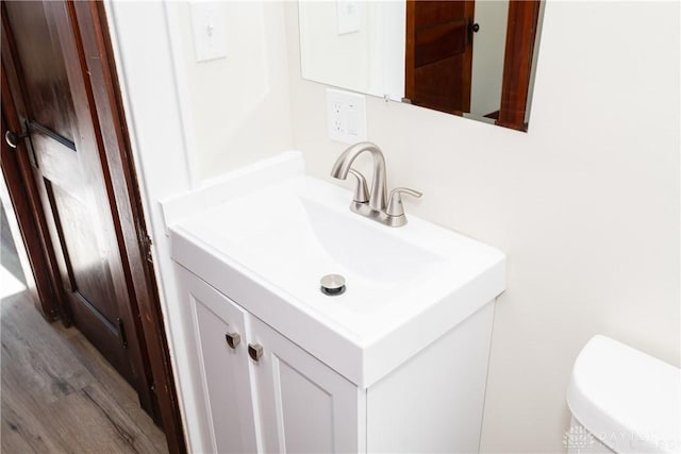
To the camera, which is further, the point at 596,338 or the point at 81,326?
the point at 81,326

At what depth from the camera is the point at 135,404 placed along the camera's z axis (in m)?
2.08

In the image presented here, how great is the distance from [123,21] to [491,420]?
1172 millimetres

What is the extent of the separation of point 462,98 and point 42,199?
1.66m

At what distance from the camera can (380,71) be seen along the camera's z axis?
4.32 feet

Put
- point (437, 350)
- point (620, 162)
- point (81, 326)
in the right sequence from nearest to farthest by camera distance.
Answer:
point (620, 162), point (437, 350), point (81, 326)

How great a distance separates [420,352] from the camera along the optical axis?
112 centimetres

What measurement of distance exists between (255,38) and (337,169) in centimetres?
44

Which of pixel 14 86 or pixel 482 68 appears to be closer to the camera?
pixel 482 68

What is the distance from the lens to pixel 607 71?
947 millimetres

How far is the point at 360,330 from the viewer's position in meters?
1.00

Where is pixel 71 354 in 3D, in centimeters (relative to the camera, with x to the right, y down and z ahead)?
(-103, 49, 232)

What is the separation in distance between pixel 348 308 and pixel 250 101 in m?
0.60

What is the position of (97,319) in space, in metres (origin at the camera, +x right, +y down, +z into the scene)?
(-0.86, 0.33, 2.16)

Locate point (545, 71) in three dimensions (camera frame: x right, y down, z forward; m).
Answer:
(0.35, -0.26, 1.02)

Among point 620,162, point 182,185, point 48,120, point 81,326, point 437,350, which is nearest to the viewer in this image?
point 620,162

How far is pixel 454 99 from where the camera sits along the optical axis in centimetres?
118

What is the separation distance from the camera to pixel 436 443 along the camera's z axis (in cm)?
130

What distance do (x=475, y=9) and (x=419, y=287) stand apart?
0.52 m

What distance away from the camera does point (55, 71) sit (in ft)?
5.34

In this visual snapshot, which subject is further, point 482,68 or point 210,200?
point 210,200

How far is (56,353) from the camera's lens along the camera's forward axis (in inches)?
91.5

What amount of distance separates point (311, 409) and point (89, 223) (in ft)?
3.43
